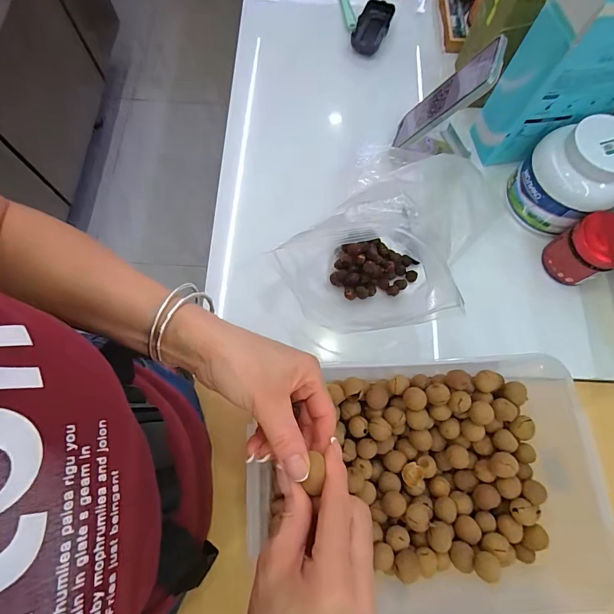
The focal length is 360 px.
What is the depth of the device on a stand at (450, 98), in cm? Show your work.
Edges: (392, 144), (505, 50)
Actual size ≈ 19.2 cm
Size in pixels = √((505 − 392)² + (144 − 50)²) = 147 px
Depth = focal length × actual size / size in pixels = 360 × 19.2 / 147 = 47.0 cm
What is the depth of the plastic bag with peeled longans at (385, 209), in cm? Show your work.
Edges: (275, 248), (466, 248)
Actual size ≈ 24.8 cm
Size in pixels = 466 − 275 = 191 px
Depth = focal length × actual size / size in pixels = 360 × 24.8 / 191 = 46.7 cm
